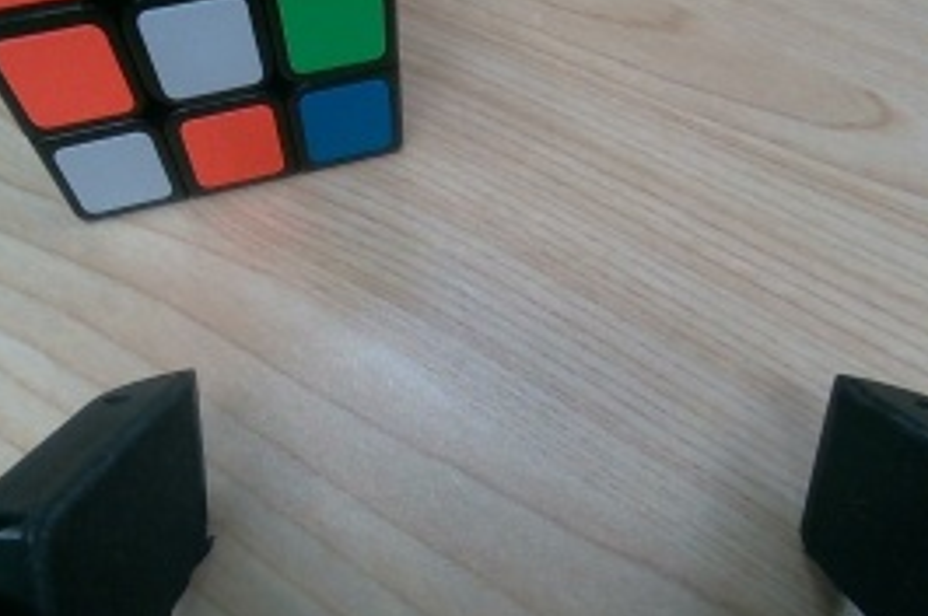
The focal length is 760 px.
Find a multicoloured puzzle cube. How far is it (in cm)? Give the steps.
Location: (197, 78)
Edges: (1, 91), (397, 91)
Apparent size = 397 − 1 = 396 px
Real size ≈ 5.5 cm
Distance = focal length × real size / apparent size = 760 × 5.5 / 396 = 10.6 cm
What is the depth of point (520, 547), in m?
0.100
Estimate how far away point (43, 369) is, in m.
0.112
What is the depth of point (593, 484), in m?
0.104
